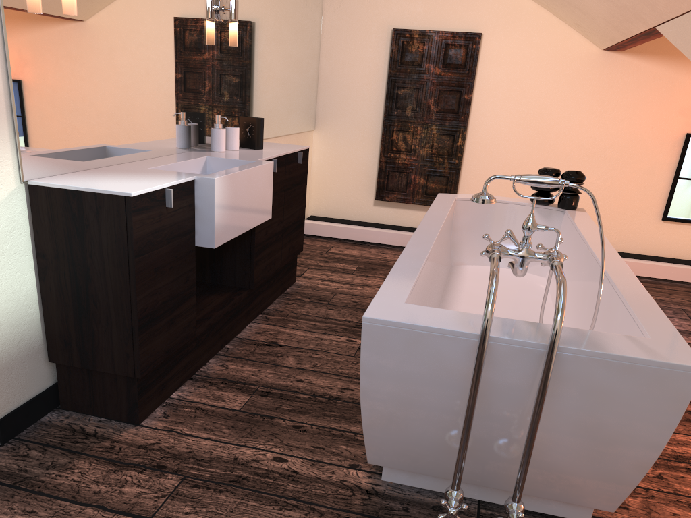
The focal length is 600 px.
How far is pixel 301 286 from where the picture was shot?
3.71 metres

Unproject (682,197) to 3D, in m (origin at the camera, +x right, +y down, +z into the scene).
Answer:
(2.47, -0.63, 4.38)

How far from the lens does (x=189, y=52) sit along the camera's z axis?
2.75m

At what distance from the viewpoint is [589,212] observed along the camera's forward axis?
15.0 feet

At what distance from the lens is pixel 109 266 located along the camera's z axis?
1917 mm

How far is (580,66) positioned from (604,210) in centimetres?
107

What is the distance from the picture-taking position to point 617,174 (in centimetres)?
444

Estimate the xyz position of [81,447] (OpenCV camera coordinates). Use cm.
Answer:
(-89, 55, 201)

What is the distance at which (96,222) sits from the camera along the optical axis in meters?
1.87

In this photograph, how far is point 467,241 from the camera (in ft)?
11.1

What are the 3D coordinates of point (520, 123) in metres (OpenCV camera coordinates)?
(1.31, -1.20, 4.49)

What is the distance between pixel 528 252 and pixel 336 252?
296cm

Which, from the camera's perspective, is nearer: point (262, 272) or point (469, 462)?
point (469, 462)

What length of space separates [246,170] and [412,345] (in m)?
1.26

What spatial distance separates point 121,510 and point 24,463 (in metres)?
0.42

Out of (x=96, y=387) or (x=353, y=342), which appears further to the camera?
(x=353, y=342)

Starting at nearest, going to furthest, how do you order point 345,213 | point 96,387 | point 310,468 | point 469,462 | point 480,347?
point 480,347
point 469,462
point 310,468
point 96,387
point 345,213

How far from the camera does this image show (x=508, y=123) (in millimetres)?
4508

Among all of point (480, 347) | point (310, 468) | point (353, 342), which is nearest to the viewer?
point (480, 347)

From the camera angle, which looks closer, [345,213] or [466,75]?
[466,75]

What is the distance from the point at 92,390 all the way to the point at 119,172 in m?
0.79

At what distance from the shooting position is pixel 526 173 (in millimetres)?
4589

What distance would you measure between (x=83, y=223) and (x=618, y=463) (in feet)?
5.62
